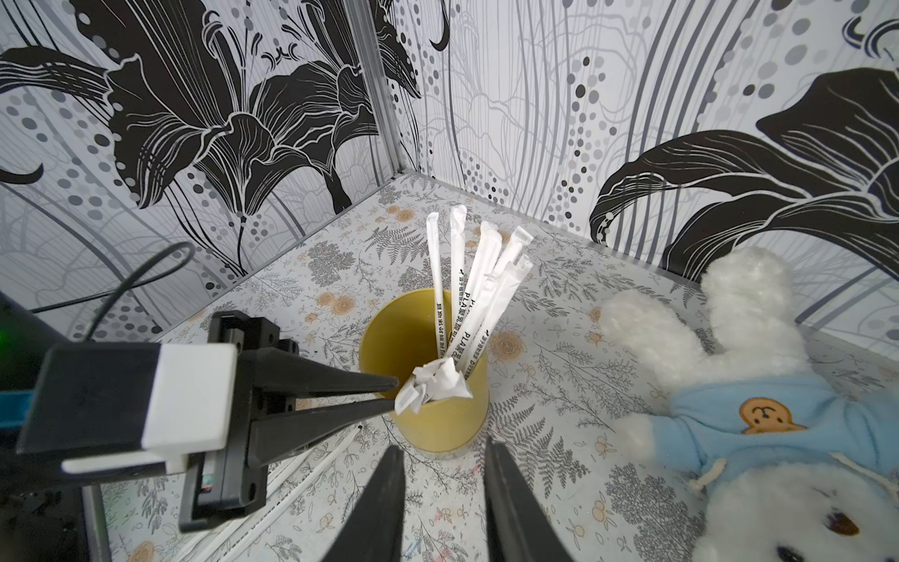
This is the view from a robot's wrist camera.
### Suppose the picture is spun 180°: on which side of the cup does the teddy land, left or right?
left

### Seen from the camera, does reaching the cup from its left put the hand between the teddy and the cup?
no

